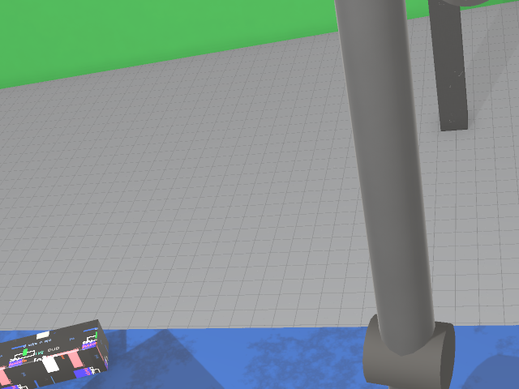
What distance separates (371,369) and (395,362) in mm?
23

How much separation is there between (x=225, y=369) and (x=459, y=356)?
0.807ft

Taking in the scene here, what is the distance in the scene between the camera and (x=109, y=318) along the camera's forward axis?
2.217m

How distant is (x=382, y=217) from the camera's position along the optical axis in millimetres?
604

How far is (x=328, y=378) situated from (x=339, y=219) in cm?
151.2

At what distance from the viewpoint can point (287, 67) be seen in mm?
3170

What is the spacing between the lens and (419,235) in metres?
0.618

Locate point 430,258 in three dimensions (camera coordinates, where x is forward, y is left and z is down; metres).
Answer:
(2.144, -0.440, 0.164)

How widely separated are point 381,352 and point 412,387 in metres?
0.039

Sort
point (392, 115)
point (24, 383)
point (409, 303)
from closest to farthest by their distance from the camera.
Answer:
point (392, 115) < point (409, 303) < point (24, 383)

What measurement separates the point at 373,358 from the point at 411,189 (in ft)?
0.541

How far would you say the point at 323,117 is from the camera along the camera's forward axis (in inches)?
110.87

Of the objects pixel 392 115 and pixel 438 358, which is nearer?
pixel 392 115

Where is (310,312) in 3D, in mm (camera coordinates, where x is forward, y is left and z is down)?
(2075, -128, 294)

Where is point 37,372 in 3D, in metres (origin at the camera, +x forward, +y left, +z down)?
(0.917, 0.244, 0.196)

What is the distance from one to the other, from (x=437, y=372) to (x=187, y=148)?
223.3 centimetres

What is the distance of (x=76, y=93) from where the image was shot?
11.066 feet

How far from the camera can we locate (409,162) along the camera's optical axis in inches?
22.96

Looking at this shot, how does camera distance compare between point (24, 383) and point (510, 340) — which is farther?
point (24, 383)

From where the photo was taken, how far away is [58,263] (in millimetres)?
2460

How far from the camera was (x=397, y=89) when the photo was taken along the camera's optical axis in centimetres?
55.1

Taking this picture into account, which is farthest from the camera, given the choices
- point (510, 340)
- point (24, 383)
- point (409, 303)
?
point (24, 383)
